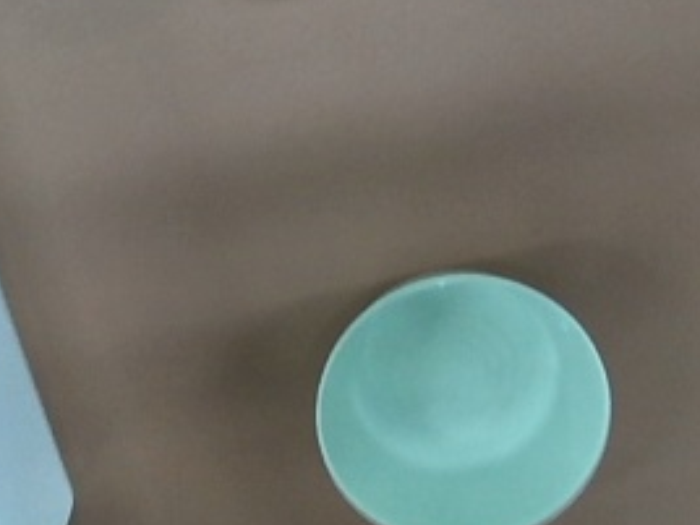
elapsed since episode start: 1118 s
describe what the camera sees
A green bowl seen from above on a brownish surface, with part of a flat light-blue object at the left edge.
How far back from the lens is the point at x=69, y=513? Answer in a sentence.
The camera sees the point at x=69, y=513 at a depth of 17.9 inches.
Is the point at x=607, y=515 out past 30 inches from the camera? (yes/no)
No.
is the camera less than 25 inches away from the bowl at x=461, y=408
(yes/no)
Yes.
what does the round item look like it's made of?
glazed ceramic or smooth plastic
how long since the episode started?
It's been 1118 s since the episode started.
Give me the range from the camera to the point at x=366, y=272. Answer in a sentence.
From the lens, the point at x=366, y=272 is about 17.1 inches away.
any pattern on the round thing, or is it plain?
plain, no obvious pattern
